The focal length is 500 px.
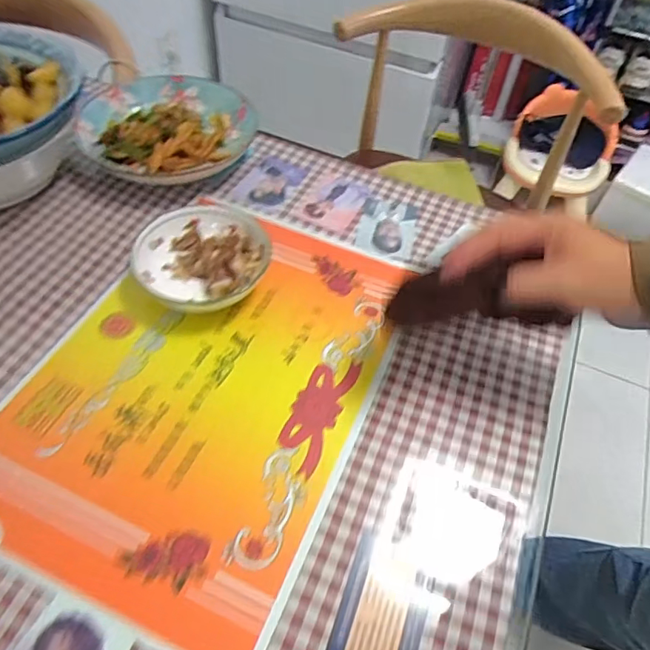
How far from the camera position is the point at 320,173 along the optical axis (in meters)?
0.59

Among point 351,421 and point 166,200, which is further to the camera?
point 166,200

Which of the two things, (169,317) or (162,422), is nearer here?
(162,422)

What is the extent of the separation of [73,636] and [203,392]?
180 millimetres

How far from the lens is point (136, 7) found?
1.62 metres

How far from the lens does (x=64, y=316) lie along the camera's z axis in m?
0.45

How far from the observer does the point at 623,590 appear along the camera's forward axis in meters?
0.68

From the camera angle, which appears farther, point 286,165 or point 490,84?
point 490,84

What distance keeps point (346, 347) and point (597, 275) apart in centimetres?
20.4

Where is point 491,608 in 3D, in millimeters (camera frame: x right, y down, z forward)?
(110, 187, 333)

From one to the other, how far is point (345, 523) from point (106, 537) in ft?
0.54

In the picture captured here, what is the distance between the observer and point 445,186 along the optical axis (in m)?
1.08

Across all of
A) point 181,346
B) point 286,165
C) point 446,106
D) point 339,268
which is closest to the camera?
point 181,346

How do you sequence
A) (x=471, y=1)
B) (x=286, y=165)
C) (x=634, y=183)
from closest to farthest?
(x=286, y=165)
(x=471, y=1)
(x=634, y=183)

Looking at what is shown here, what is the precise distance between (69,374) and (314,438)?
0.20 metres

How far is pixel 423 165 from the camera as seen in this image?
1.05 m

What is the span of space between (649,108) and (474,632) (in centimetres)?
176.2

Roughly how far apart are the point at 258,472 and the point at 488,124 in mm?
1763

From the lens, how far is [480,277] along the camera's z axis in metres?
0.37

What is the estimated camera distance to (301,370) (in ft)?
1.42

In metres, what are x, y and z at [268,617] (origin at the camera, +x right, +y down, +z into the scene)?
(-0.036, 0.186, 0.321)

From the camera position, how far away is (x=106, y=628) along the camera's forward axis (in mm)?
311

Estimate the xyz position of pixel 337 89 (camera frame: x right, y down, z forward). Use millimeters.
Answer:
(42, -812, 1738)
